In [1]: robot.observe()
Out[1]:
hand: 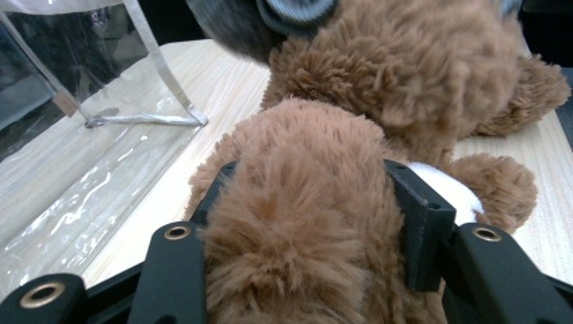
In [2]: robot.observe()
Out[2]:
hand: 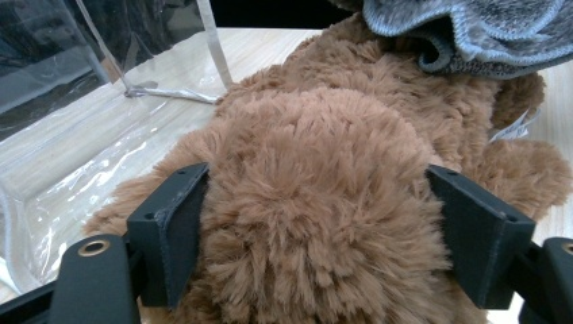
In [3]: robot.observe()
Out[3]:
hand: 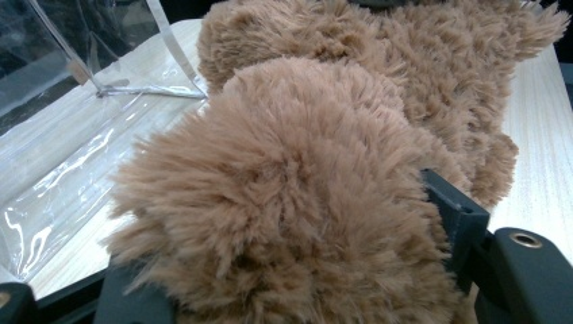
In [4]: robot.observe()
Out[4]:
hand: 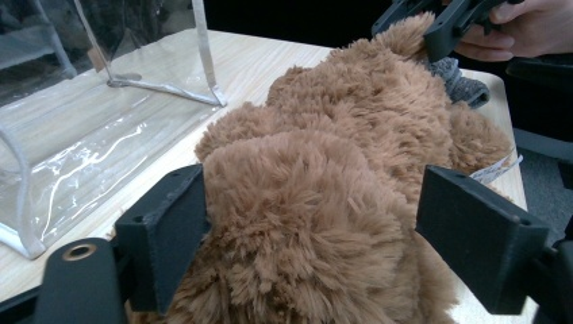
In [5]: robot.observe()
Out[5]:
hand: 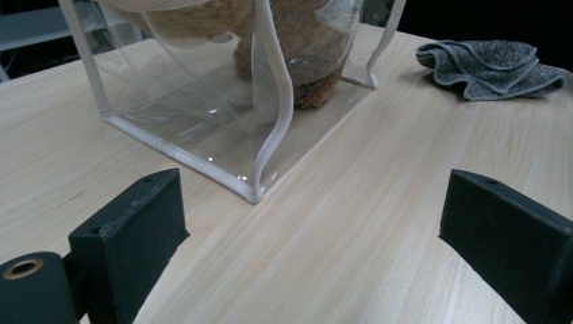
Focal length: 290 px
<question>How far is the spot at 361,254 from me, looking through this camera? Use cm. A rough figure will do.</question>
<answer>20</answer>
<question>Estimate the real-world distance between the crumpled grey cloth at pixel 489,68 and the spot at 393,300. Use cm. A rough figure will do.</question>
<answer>33</answer>
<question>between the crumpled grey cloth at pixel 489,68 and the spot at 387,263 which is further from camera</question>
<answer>crumpled grey cloth at pixel 489,68</answer>
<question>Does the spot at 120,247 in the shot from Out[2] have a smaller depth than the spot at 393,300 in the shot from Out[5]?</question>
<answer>yes</answer>
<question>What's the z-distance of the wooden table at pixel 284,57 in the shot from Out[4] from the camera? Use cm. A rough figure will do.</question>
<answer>49</answer>
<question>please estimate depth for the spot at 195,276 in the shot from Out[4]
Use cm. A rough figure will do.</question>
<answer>9</answer>
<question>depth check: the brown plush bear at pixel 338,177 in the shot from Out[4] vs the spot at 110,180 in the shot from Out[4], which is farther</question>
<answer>spot at 110,180 in the shot from Out[4]</answer>
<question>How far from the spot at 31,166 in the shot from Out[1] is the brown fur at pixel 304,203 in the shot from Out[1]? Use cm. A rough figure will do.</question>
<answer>42</answer>
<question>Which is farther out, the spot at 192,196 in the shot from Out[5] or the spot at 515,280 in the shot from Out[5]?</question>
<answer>spot at 192,196 in the shot from Out[5]</answer>
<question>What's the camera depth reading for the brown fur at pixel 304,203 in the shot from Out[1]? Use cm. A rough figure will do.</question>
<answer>7</answer>
